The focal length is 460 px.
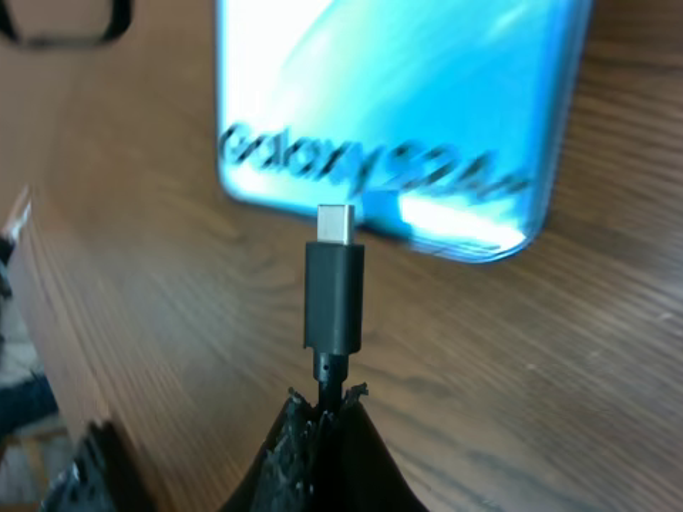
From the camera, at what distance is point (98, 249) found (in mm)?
480

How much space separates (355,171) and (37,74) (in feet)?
2.22

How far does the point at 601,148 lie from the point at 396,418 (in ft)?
0.50

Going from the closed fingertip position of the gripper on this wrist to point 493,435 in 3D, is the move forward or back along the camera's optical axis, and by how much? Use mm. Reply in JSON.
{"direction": "forward", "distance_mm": 101}

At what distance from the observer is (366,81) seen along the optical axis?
0.09m

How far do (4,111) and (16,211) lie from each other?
13.8 cm

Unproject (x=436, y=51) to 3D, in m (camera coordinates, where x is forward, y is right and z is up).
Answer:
(0.079, 0.016, 0.035)

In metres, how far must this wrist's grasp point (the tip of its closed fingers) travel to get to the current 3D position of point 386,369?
0.14

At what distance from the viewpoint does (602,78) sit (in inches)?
7.73

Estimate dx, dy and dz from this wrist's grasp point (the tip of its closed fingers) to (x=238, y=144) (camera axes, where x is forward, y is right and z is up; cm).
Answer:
(1.3, -2.3, 6.1)

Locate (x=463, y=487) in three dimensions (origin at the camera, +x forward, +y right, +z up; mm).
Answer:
(200, 53, -100)

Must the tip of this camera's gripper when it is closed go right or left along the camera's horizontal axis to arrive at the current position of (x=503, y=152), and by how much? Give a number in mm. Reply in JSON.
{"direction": "right", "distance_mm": 28}

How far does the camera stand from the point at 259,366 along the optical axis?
0.29 metres

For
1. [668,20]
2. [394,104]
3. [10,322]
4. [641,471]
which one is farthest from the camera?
[10,322]

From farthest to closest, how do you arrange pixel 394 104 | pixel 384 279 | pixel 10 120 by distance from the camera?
pixel 10 120 → pixel 384 279 → pixel 394 104

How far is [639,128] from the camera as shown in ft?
0.60

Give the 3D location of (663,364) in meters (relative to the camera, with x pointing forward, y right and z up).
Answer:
(0.164, 0.115, -0.039)

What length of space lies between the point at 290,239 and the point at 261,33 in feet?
0.67

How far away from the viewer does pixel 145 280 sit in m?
0.41

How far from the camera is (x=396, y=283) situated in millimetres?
241

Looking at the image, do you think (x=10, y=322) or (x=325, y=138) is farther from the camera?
(x=10, y=322)

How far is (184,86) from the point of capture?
431 mm

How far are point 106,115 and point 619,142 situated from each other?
542mm

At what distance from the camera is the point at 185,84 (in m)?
0.43

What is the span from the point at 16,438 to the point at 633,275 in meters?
2.49

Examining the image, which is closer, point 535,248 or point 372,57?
point 372,57

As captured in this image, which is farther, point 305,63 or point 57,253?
point 57,253
